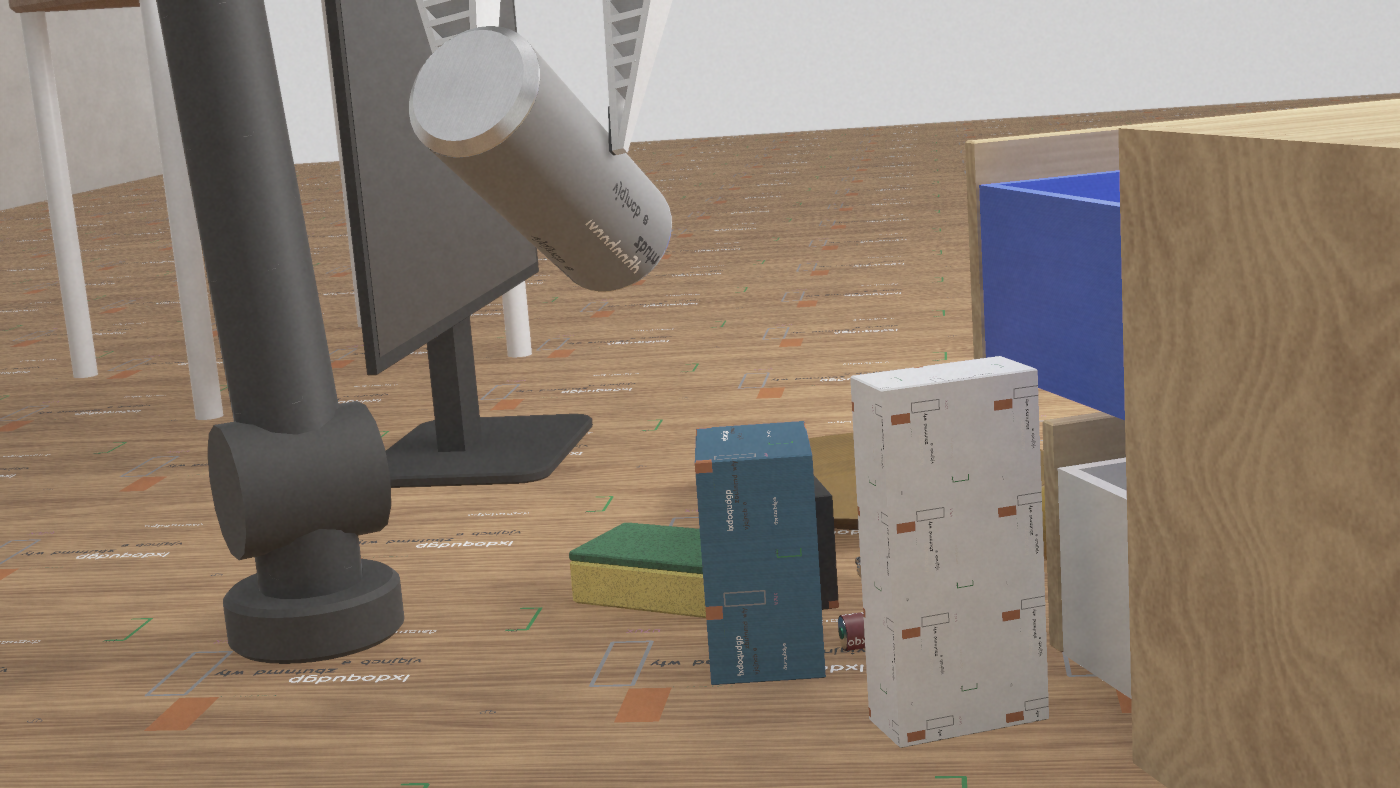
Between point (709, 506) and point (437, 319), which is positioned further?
point (437, 319)

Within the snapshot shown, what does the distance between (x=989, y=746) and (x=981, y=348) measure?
238 millimetres

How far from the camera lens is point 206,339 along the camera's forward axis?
5.940 ft

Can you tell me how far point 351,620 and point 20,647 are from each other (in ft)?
0.784

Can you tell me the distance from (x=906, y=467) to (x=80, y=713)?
0.509 m

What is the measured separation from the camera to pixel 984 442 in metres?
0.874

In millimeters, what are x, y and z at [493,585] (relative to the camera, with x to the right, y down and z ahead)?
(-141, 131, 1205)

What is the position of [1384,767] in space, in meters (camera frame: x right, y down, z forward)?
(0.258, 0.141, 0.666)

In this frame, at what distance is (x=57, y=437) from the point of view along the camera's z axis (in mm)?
1790

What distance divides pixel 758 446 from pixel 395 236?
480 mm

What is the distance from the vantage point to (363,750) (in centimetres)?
93.9

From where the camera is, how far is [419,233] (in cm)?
142.1

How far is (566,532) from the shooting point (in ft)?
4.327

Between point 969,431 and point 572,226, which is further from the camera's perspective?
point 969,431

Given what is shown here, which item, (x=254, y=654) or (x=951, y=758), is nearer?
(x=951, y=758)

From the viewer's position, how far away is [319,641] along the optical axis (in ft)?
3.526

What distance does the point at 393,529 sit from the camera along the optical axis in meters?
1.361
